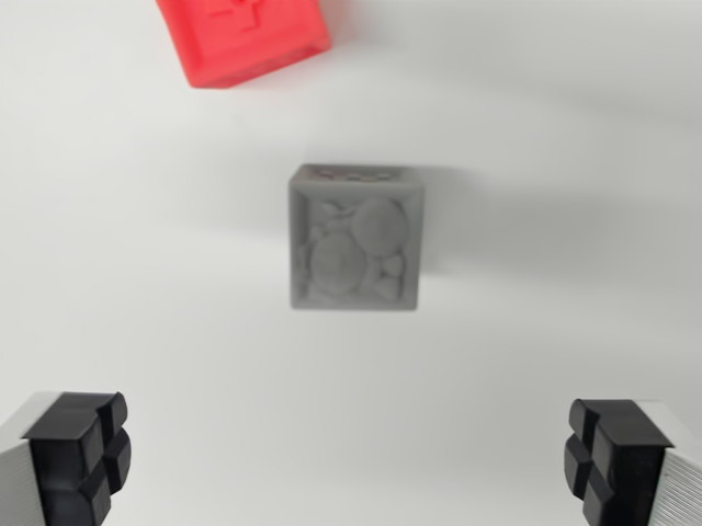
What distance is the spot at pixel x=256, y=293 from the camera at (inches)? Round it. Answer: 11 inches
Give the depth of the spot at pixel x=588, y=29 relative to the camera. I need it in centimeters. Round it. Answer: 25 centimeters
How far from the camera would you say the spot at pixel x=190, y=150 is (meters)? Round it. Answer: 0.27 meters
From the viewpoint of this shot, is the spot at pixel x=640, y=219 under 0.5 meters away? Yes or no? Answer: yes
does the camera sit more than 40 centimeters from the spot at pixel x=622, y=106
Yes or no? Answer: no
